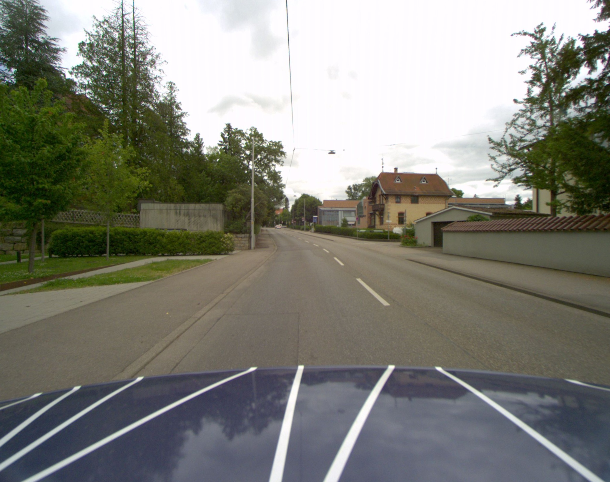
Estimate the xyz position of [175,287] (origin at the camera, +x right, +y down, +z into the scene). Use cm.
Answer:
(-371, 133, 769)

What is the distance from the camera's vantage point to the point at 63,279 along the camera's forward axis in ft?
30.4

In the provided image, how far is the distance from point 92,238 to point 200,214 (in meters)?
6.60

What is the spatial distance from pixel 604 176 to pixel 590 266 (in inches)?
100

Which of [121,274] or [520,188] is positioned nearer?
[121,274]

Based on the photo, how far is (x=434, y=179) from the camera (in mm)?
48012

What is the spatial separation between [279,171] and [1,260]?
31230mm

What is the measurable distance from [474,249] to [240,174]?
37.8 m

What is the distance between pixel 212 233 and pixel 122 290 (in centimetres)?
902

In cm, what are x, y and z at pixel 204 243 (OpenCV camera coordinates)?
(-613, 11, 1633)

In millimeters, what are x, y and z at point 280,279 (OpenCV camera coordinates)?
(-848, 1317, 9383)

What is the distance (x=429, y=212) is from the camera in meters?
45.7

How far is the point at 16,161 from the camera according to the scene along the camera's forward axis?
25.0 feet

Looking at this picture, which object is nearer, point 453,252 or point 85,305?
point 85,305

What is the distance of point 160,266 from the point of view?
39.3ft

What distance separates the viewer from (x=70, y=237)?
14.6m

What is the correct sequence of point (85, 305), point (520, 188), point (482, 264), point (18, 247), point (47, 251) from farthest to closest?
1. point (520, 188)
2. point (18, 247)
3. point (47, 251)
4. point (482, 264)
5. point (85, 305)

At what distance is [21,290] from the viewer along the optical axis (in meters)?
7.88

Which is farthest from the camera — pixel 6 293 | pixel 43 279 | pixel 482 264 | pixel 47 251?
pixel 47 251

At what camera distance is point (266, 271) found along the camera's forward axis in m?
11.2

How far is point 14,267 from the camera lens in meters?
11.7

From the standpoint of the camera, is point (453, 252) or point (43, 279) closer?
point (43, 279)

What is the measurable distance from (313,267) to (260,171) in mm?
32152
